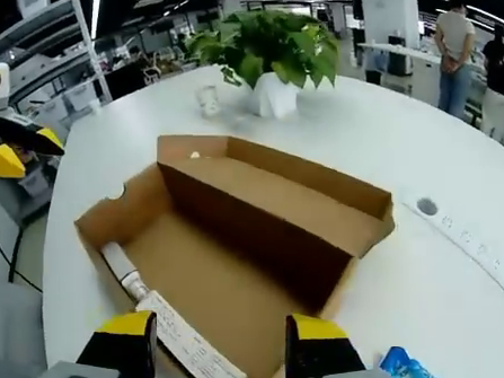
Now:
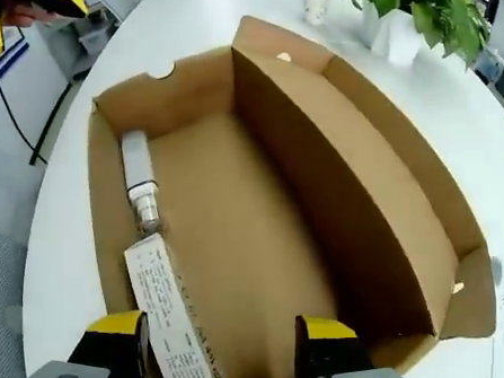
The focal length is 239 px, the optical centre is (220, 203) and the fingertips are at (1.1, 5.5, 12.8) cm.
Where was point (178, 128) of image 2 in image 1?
[140, 232]
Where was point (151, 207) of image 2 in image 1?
[141, 287]
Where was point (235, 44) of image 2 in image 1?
[158, 159]
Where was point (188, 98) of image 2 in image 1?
[141, 207]
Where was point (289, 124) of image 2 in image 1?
[216, 200]
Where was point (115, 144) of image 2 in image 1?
[99, 255]
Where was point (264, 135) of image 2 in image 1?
[201, 216]
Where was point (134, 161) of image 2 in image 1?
[117, 262]
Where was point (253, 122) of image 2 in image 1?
[190, 210]
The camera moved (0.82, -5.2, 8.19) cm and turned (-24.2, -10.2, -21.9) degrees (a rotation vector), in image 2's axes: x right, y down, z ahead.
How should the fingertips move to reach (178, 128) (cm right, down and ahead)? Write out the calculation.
Same point in image 1: (140, 232)
Lens distortion: too large to triangulate
Depth ≈ 27.1 cm
Right of the camera ≈ -5.0 cm
Down from the camera ≈ -9.0 cm
Offset = (right, down, depth) - fingertips = (-5.0, -9.0, 27.1) - (1.1, 5.5, 12.8) = (-6.1, -14.5, 14.3) cm
Would the fingertips close on that exact spot? no
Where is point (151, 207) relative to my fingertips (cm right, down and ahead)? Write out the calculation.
Same point in image 1: (141, 287)
Lens distortion: too large to triangulate
Depth ≈ 20.4 cm
Right of the camera ≈ -6.1 cm
Down from the camera ≈ 0.3 cm
Offset = (right, down, depth) - fingertips = (-6.1, 0.3, 20.4) - (1.1, 5.5, 12.8) = (-7.2, -5.2, 7.6) cm
Would the fingertips close on that exact spot? no
